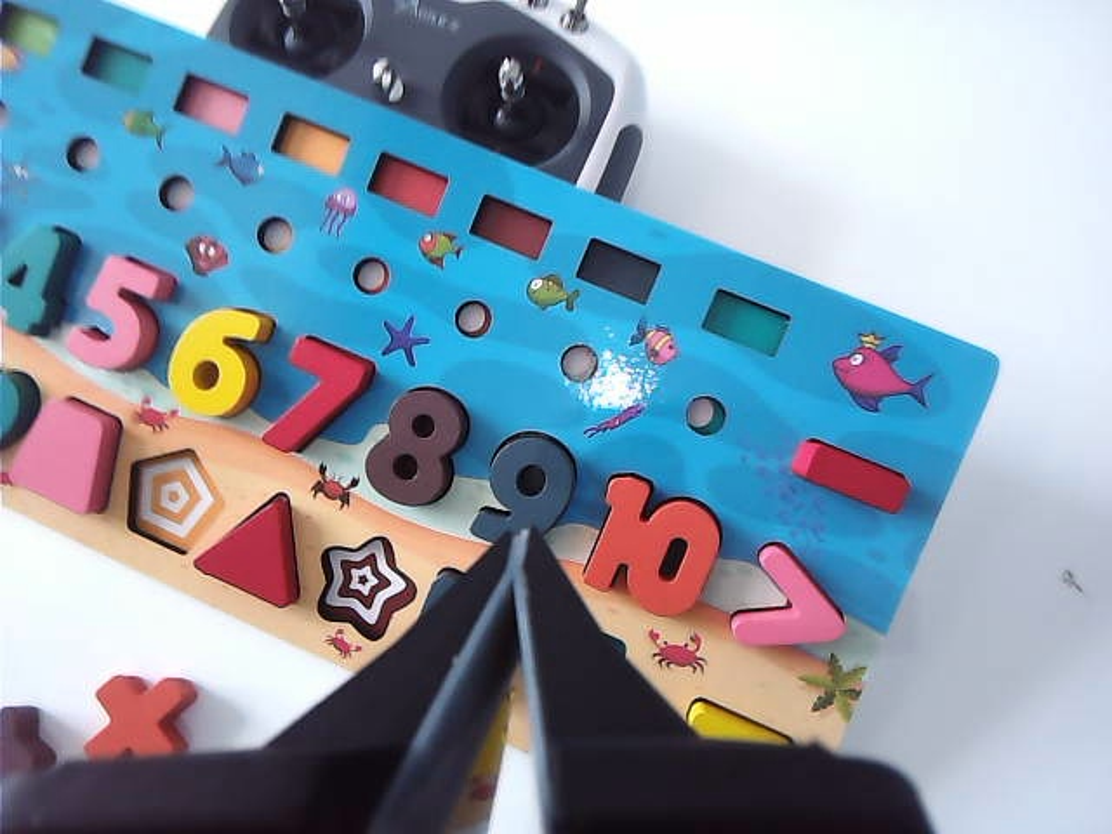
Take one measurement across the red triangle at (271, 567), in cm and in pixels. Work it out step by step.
True size ≈ 3.2 cm
Edges: (236, 525), (298, 598)
Apparent size = √((298 - 236)² + (598 - 525)²) = 96 px
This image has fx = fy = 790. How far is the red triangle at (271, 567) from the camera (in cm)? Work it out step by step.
Depth = focal length · true size / apparent size = 790 · 3.2 / 96 = 26.3 cm
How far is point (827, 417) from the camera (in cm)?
25.5
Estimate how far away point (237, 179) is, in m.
0.283
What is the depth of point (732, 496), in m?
0.257
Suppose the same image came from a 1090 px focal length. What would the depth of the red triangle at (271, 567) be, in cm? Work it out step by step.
Depth = focal length · true size / apparent size = 1090 · 3.2 / 96 = 36.3 cm
